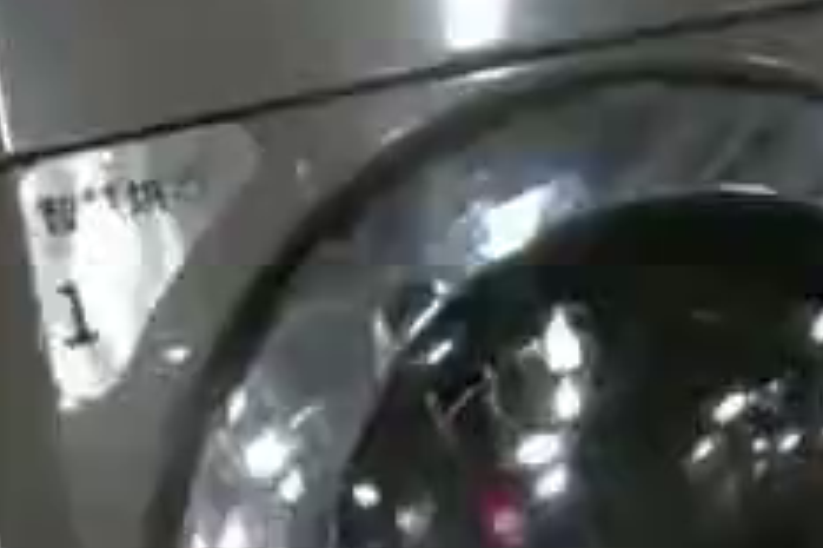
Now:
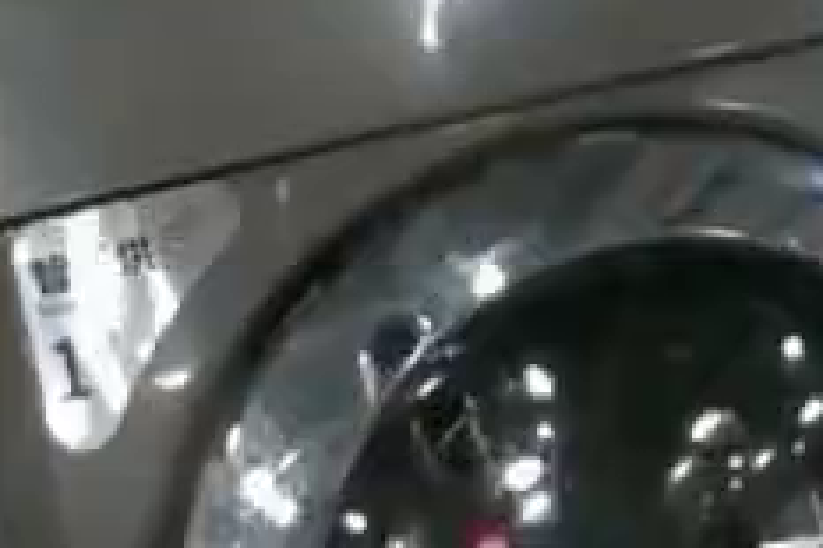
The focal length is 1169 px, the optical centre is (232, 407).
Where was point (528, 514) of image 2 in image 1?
[544, 489]
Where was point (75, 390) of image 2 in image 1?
[80, 335]
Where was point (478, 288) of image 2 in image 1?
[499, 245]
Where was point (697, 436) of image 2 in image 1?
[723, 414]
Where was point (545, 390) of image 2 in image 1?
[567, 357]
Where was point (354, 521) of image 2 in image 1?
[363, 493]
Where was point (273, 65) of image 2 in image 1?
[295, 5]
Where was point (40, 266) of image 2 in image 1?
[47, 206]
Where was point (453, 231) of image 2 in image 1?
[476, 184]
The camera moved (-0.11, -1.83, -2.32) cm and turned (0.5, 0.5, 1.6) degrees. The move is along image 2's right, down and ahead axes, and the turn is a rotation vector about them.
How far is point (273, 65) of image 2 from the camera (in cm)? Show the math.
Match in image 1: (295, 5)
Lens distortion: small
Corrected for the turn = (295, 5) rotated by (-0.5, -0.5, -1.6) degrees = (274, 15)
Parallax in y = 15 - 65 = -50 px
Pixels from centre = 15 - 407 = -392 px
Depth = (focal length * move down - pixels from centre * move ahead) / parallax = (1169 * (-1.83) - (-392) * (-2.32)) / (-50) = (-2139.27 - 909.44) / (-50) = -3048.71 / (-50) = 61.0 cm
